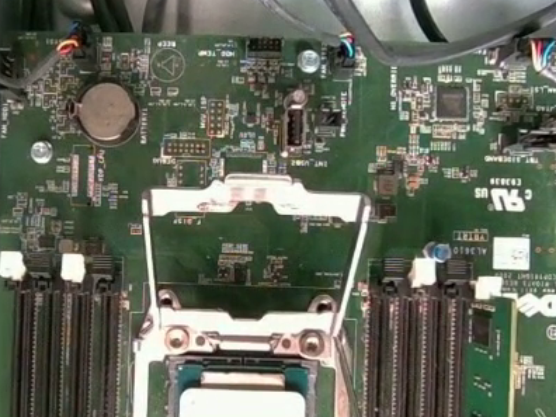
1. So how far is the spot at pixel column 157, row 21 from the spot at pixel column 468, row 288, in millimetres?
Approximately 150 mm.
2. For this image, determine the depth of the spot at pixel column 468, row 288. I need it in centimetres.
19.6 cm or so.
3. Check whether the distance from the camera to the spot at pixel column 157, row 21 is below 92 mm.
No
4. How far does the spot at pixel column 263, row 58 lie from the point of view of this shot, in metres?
0.204 m, roughly.
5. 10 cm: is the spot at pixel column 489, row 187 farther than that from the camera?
Yes
